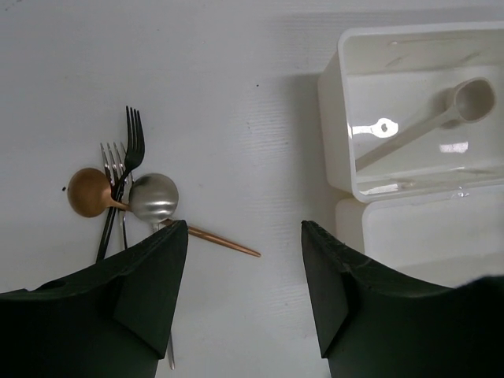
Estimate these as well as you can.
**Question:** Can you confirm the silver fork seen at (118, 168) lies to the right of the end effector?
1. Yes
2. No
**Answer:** 2

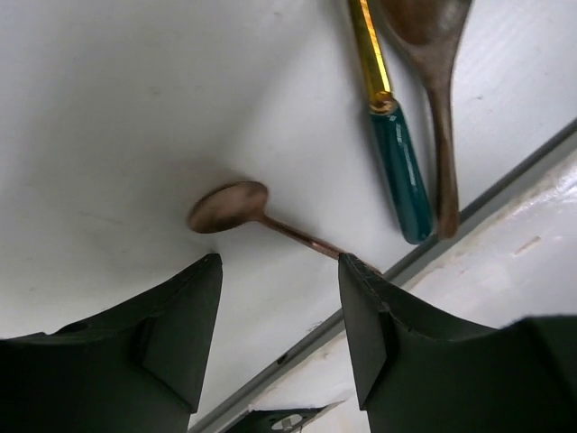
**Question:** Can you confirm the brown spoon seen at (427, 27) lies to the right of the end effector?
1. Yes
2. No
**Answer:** 1

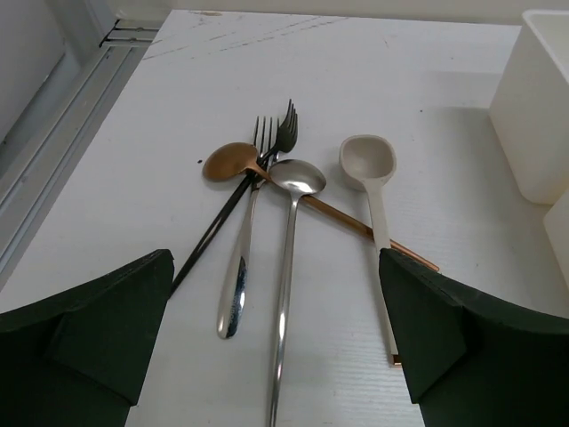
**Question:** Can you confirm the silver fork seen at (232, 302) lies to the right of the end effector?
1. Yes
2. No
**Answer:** 2

